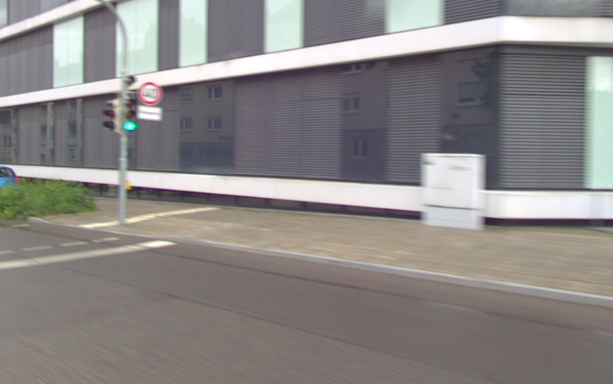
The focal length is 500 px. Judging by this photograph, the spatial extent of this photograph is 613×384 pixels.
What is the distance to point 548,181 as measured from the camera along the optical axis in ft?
37.0

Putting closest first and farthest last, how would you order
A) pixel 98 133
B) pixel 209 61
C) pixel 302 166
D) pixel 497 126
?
1. pixel 497 126
2. pixel 302 166
3. pixel 209 61
4. pixel 98 133

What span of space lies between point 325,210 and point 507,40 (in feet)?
19.9

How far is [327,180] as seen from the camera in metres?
13.7

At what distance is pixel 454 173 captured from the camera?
10905 millimetres

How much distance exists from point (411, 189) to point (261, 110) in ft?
17.7

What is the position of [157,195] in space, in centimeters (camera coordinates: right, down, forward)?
(-603, 13, 1995)

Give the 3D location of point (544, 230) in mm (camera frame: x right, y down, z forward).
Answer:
(4822, 746, 10777)

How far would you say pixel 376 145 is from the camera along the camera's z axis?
12823 millimetres

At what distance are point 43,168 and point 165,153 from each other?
994 cm

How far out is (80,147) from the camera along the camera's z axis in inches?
856

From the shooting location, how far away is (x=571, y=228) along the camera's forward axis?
11.3 meters

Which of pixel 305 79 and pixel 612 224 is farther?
pixel 305 79

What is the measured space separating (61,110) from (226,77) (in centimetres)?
1130

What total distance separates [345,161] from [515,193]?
13.9ft

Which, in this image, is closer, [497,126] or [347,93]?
[497,126]

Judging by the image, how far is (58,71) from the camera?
22611mm

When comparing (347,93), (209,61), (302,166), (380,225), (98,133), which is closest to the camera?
(380,225)

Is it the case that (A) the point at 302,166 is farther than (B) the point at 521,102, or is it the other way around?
(A) the point at 302,166

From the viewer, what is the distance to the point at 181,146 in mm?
17230

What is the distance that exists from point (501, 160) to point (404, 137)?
2.29 metres

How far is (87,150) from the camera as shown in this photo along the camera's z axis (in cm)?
2129

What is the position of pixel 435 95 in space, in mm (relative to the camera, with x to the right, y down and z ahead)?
(2984, -2175, 11845)
